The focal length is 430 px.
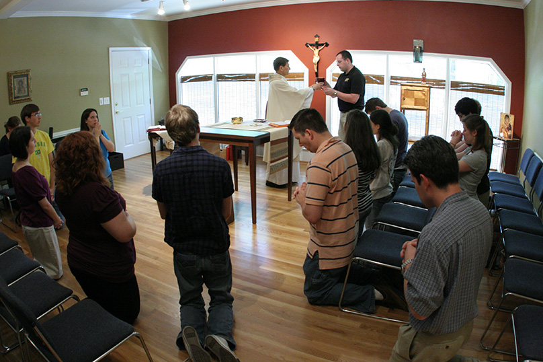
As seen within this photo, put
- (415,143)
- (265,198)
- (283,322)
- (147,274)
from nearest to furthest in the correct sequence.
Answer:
(415,143) → (283,322) → (147,274) → (265,198)

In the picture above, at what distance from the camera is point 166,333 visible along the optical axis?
281cm

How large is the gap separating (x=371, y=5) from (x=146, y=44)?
4222 millimetres

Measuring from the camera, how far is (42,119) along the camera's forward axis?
6.24 m

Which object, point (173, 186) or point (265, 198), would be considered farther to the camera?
point (265, 198)

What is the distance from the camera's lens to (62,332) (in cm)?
212

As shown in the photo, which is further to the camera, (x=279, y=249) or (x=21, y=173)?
(x=279, y=249)

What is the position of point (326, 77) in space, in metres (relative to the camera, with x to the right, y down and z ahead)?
(0.90, -1.69, 6.91)

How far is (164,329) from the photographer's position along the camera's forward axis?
2857 mm

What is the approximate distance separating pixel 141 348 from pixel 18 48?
16.6 feet

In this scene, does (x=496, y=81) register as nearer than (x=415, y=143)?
No

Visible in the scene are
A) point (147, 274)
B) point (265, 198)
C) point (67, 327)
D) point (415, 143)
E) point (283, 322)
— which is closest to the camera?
point (415, 143)

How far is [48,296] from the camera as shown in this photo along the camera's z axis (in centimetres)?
245

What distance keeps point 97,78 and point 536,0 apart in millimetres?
6386

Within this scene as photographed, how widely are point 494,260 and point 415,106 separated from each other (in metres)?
3.45

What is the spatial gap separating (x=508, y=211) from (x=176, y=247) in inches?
107

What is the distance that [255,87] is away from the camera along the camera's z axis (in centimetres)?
783

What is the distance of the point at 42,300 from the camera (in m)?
2.42

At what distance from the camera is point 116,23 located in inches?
291

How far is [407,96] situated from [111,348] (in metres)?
5.66

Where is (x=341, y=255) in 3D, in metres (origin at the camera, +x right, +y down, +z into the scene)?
(0.47, 0.50, 2.88)

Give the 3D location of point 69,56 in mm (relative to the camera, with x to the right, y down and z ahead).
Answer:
(-3155, -1948, 6657)

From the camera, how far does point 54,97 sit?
6451 millimetres
